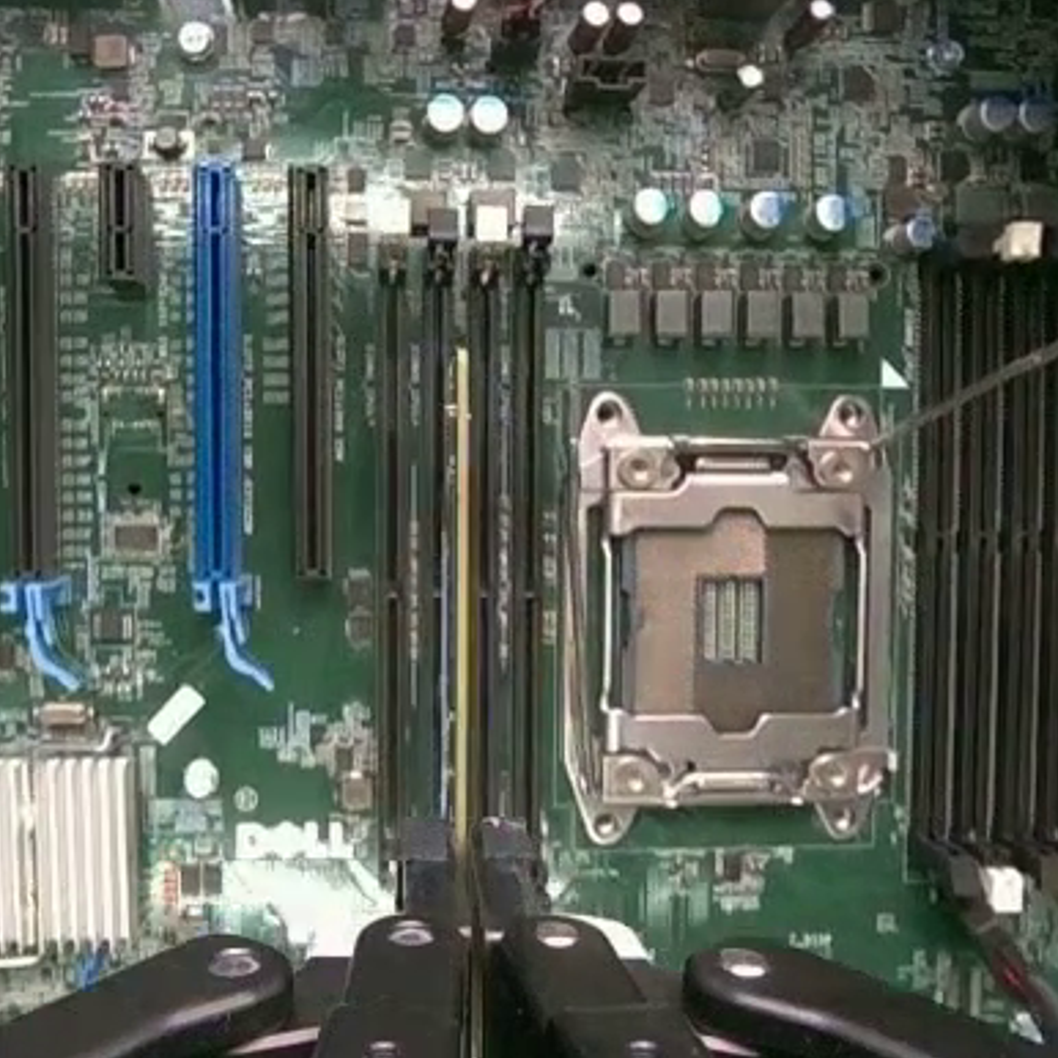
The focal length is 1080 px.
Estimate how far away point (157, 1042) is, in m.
0.09
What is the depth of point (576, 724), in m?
0.25
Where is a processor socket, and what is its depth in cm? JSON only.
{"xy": [735, 607], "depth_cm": 24.6}
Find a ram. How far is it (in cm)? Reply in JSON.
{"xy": [461, 590], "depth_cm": 24.4}
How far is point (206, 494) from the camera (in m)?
0.23
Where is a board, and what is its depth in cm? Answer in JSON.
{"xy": [132, 541], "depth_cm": 24.2}
